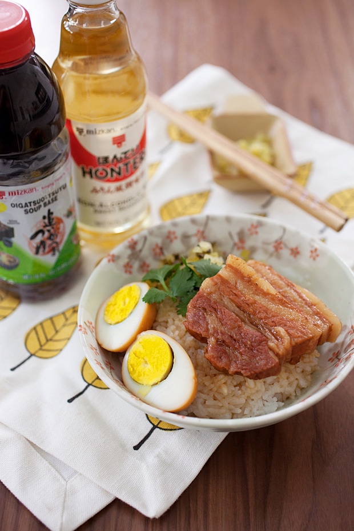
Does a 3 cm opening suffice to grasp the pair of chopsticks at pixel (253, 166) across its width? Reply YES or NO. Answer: YES
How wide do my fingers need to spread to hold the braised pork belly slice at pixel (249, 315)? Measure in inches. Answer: About 2.1 in
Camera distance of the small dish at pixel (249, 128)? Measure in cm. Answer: About 62.9 cm
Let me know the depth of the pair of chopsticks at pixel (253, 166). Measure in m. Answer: About 0.569 m
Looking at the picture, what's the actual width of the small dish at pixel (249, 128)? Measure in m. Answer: About 0.063 m
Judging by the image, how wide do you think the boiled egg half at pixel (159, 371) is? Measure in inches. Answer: About 1.8 in
